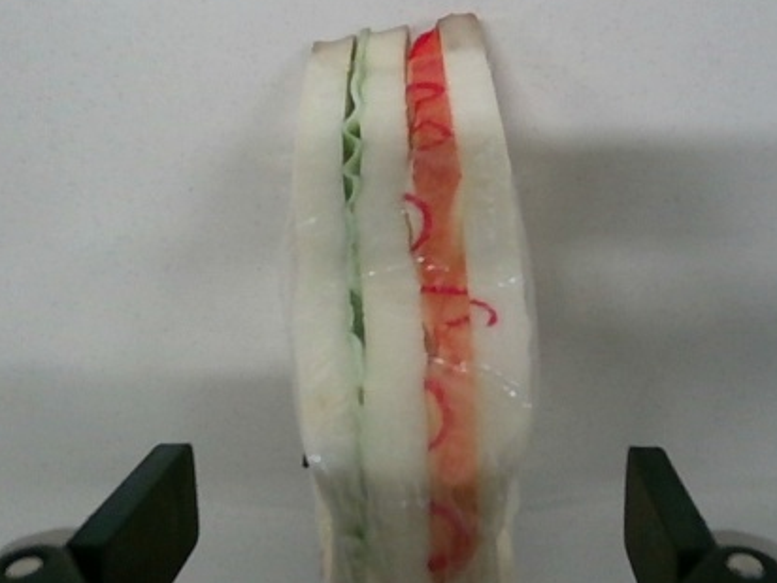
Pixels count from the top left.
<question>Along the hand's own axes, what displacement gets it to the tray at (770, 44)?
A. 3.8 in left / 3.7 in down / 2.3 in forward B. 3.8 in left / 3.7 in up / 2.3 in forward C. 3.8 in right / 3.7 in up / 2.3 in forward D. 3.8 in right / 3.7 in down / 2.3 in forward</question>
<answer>C</answer>
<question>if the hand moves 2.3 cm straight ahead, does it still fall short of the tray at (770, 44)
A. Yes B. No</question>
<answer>A</answer>
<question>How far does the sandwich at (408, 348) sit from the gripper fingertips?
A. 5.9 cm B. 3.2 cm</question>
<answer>B</answer>
